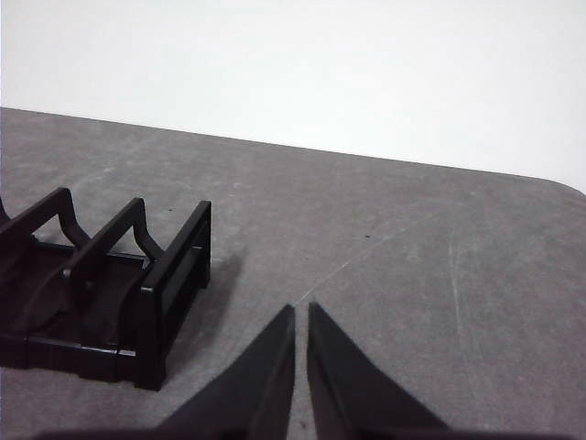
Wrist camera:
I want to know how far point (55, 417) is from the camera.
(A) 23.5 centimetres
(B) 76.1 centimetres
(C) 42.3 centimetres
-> (A) 23.5 centimetres
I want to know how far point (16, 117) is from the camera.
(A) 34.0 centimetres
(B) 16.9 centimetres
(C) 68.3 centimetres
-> (C) 68.3 centimetres
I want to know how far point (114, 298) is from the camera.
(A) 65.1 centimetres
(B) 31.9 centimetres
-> (B) 31.9 centimetres
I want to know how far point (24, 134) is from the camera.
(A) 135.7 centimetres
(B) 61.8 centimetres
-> (B) 61.8 centimetres
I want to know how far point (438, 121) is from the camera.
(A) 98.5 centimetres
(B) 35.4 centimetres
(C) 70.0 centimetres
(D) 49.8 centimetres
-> (C) 70.0 centimetres
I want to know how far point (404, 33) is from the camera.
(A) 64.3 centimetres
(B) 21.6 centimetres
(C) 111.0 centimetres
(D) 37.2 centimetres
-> (A) 64.3 centimetres
